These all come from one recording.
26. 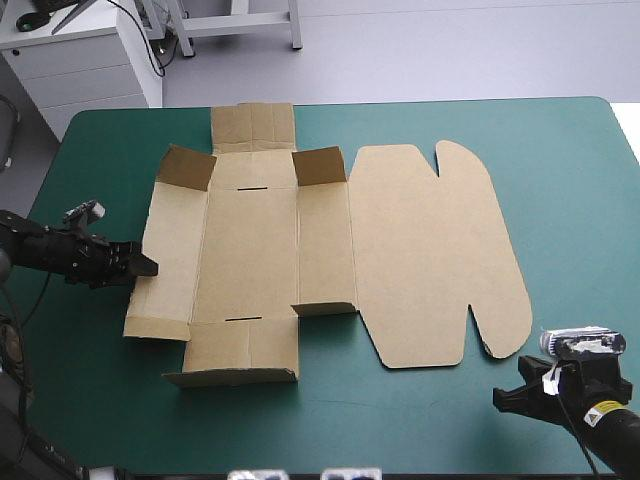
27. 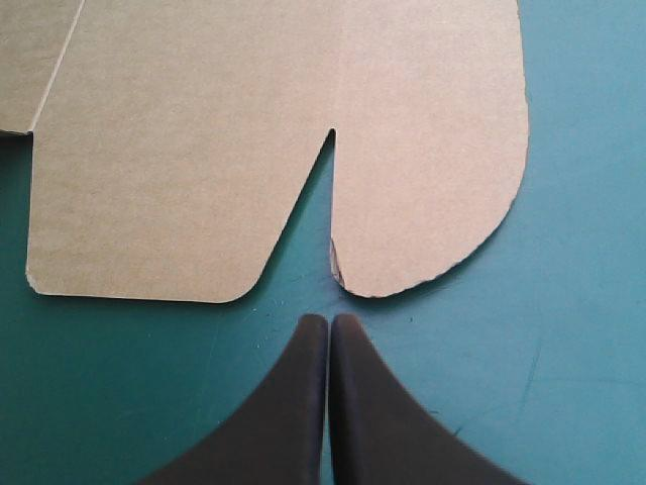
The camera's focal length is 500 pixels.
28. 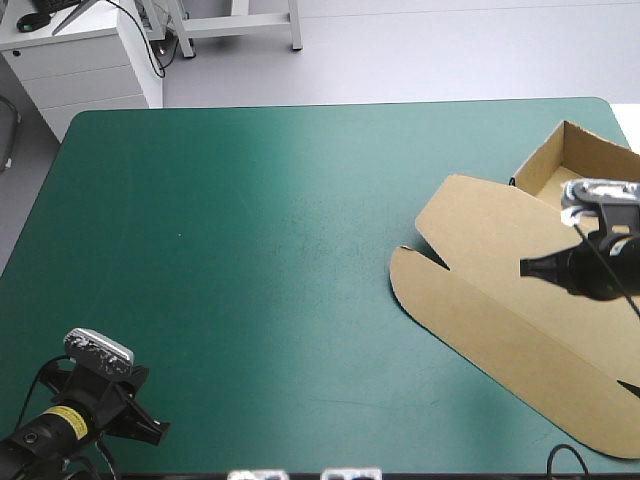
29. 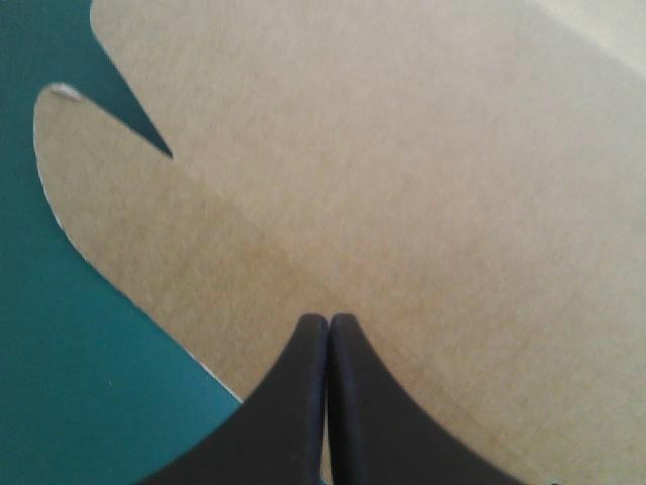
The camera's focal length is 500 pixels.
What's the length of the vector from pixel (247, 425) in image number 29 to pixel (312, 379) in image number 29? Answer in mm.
18 millimetres
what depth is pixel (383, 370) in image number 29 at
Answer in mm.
91 millimetres
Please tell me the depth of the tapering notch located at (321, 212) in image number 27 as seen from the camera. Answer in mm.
246 millimetres
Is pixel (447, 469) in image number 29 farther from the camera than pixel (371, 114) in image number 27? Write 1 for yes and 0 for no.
0
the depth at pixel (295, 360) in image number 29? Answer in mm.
94 millimetres
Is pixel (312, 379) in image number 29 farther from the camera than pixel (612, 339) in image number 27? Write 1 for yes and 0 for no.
0
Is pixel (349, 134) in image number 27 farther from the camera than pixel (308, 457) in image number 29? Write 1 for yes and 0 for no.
1
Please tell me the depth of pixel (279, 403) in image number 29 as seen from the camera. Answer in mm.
80 millimetres
